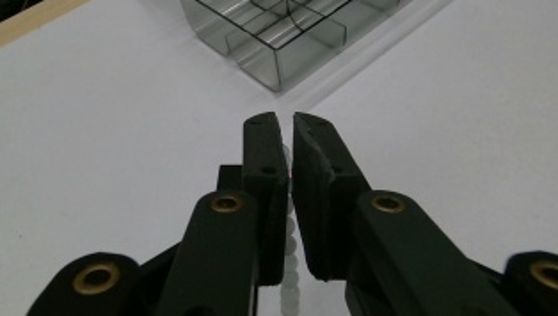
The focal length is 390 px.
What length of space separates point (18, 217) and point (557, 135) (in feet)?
1.081

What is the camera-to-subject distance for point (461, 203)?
211mm

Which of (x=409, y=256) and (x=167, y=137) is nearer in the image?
(x=409, y=256)

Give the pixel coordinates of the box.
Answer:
(308, 0)

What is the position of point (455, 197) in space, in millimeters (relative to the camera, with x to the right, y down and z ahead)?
(95, 21, 213)

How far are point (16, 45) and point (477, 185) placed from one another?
406 mm

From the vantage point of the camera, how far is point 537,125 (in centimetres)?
23.1

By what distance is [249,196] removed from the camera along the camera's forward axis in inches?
3.08

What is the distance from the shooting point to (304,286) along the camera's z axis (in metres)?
0.196

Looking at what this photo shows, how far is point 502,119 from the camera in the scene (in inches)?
9.31

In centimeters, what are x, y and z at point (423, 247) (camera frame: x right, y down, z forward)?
(2.3, 1.4, 6.4)

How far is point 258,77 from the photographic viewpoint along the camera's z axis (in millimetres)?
278

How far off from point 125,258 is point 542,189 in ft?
0.716

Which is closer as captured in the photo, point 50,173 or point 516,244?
point 516,244

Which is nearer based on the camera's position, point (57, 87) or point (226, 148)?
point (226, 148)

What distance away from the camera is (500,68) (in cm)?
26.0

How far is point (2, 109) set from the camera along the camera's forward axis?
302 mm
